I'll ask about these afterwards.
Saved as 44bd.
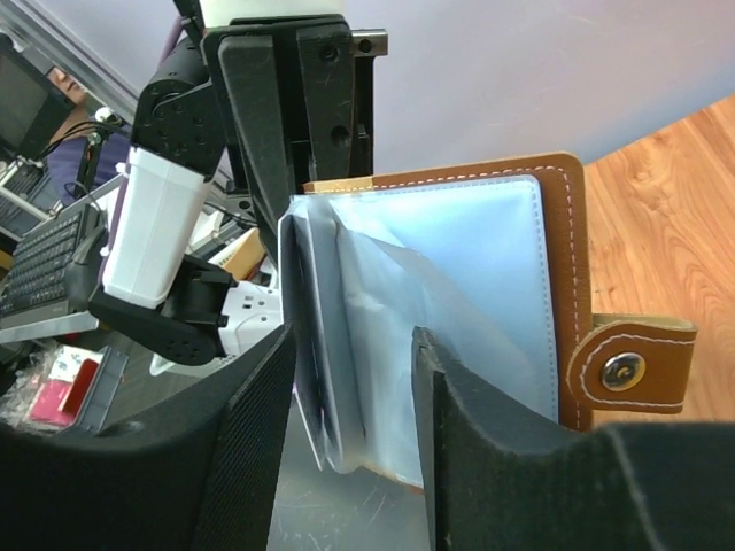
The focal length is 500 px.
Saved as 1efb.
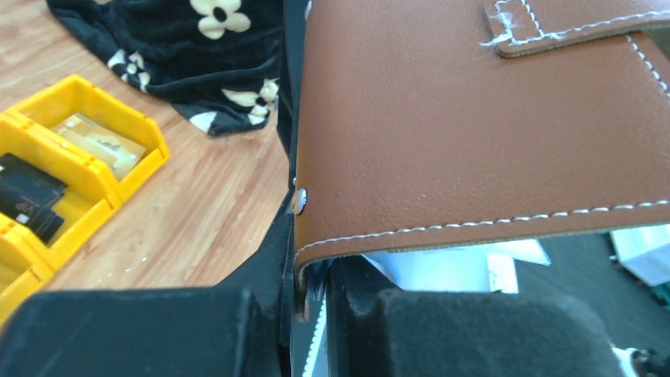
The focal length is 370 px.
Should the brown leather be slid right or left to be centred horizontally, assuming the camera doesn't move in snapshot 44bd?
left

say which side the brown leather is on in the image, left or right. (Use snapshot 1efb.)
right

